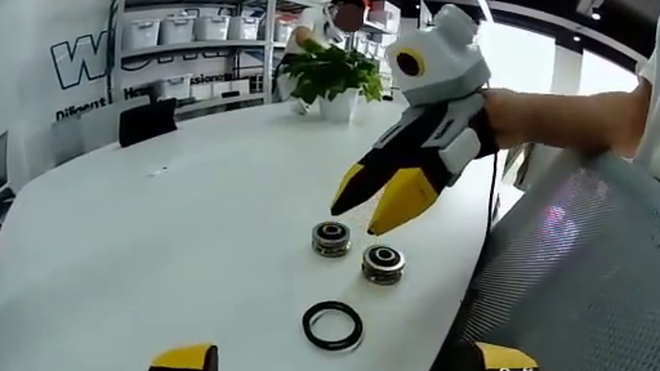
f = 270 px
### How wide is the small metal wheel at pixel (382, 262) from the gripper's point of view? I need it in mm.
roughly 40 mm

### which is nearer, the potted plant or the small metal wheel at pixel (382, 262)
the small metal wheel

